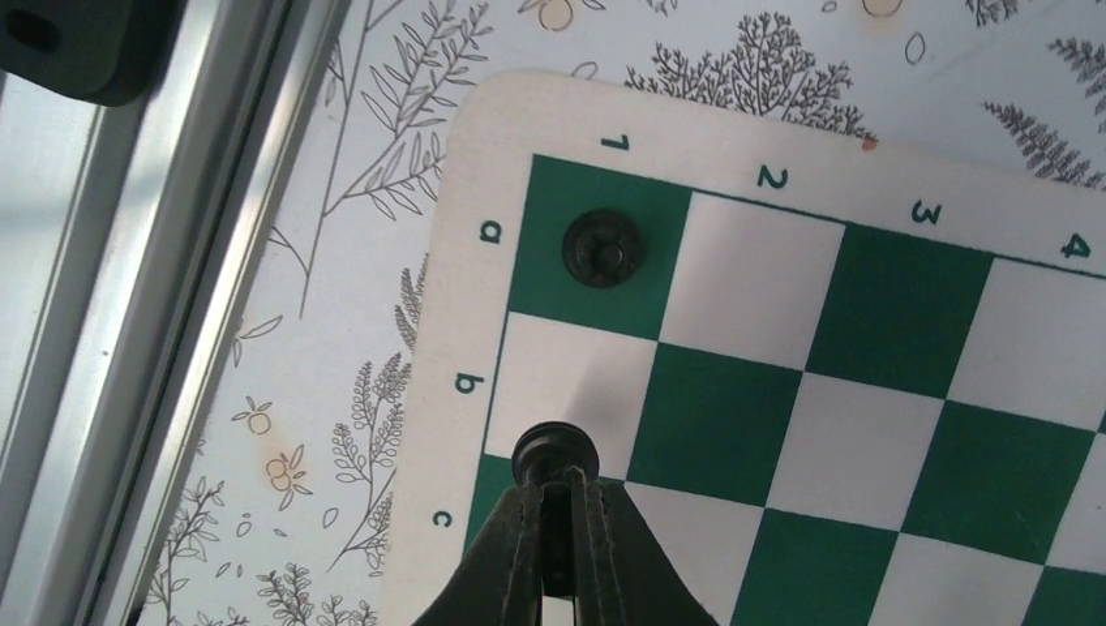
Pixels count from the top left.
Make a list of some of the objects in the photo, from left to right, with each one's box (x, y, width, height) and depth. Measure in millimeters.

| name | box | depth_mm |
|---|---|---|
| green white chessboard | [382, 72, 724, 554] | 138 |
| black plastic part | [511, 421, 89, 65] | 116 |
| black plastic part | [562, 210, 82, 78] | 127 |

